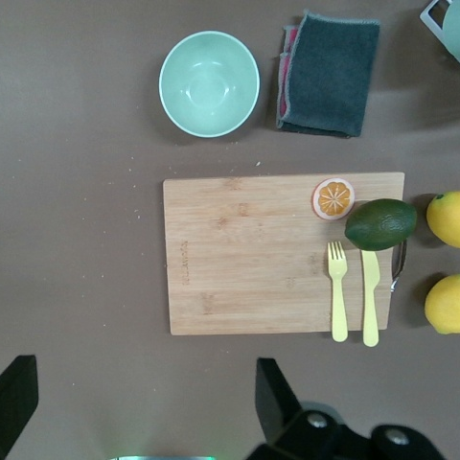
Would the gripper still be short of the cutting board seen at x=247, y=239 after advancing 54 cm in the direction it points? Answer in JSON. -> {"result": false}
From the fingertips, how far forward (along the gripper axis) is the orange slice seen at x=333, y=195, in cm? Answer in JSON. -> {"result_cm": 34.7}
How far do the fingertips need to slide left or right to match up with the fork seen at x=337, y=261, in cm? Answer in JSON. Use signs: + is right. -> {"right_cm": 24.3}
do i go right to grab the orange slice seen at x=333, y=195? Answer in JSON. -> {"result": true}
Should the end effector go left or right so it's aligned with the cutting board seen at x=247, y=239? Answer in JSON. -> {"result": "right"}
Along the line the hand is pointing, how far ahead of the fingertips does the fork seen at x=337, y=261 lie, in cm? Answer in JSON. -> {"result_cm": 35.4}
